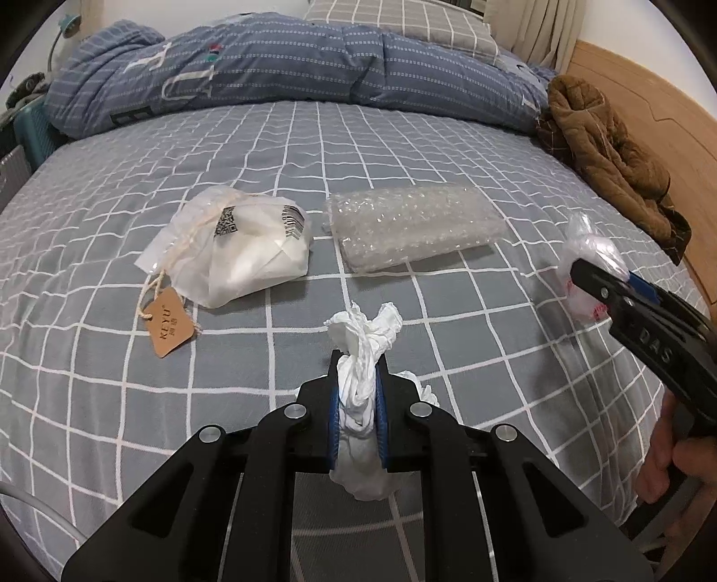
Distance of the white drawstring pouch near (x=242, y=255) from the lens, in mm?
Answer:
152 millimetres
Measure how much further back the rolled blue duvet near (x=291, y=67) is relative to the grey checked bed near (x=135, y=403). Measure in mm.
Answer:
331 millimetres
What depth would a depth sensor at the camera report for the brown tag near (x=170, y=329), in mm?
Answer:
141 millimetres
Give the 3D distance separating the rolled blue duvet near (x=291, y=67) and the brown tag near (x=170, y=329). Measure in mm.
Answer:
603 millimetres
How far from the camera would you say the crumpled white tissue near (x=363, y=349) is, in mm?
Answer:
98 millimetres
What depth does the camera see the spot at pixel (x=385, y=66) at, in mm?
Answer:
485 millimetres
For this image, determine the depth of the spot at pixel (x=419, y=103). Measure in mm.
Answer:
559 millimetres
